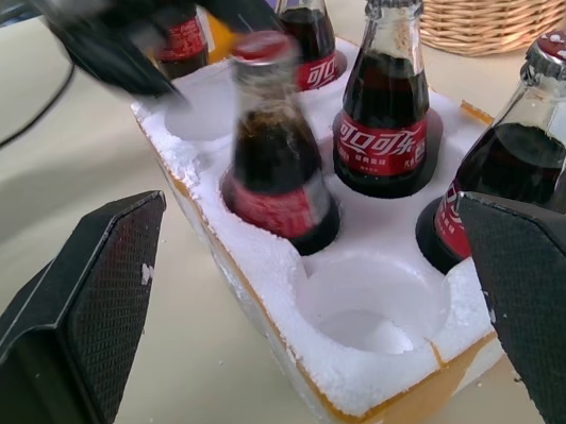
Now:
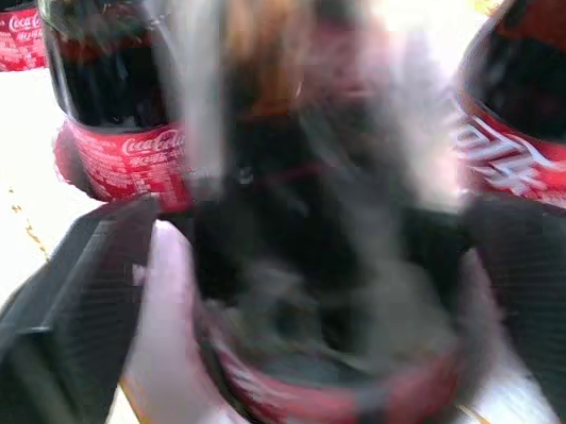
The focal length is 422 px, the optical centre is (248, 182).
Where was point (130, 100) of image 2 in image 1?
[278, 176]
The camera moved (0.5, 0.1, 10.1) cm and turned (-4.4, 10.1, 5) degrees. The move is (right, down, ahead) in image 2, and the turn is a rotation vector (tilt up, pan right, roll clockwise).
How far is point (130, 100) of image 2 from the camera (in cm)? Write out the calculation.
Same point in image 1: (278, 176)
Lens distortion: small
With the camera's turn undone = (278, 176) rotated by (4.4, -10.1, -5) degrees = (201, 144)
Disparity in x = 201 − 130 = 71 px
Pixels from centre = 201 − 248 = -47 px
Depth = (focal length × move right − pixels from centre × move ahead) ÷ disparity = (422 × 0.5 − (-47) × 10.1) ÷ 71 = (211 − (-474.7)) ÷ 71 = 685.7 ÷ 71 = 9.7 cm
